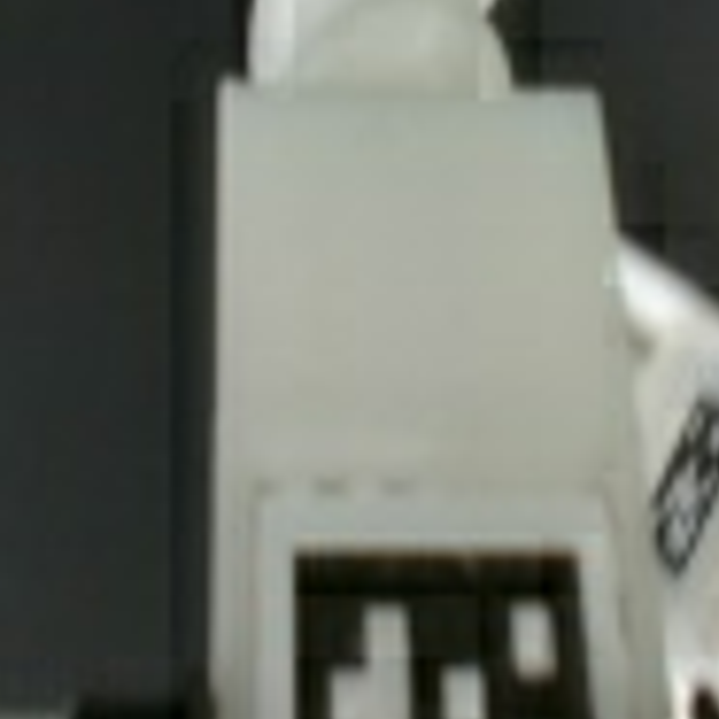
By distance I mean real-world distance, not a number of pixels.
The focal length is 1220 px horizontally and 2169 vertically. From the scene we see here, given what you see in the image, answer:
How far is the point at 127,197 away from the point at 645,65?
0.386 ft

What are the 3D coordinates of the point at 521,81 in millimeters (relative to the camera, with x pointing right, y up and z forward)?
(37, 35, 273)

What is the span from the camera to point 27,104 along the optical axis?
10.06 inches

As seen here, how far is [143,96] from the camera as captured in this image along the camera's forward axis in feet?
0.85

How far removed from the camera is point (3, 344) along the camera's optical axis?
25.7 centimetres

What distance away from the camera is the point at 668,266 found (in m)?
0.28

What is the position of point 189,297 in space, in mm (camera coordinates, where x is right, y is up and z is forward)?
(-37, 8, 262)

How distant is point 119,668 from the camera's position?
0.863 feet

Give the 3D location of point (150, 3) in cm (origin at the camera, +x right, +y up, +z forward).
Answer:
(-4.5, 4.3, 25.9)

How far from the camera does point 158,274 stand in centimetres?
26.1

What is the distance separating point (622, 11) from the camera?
27.5 centimetres

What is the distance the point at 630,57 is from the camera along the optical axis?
27.6 cm

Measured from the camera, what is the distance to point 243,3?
262mm

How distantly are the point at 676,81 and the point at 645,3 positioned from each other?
1.2 centimetres
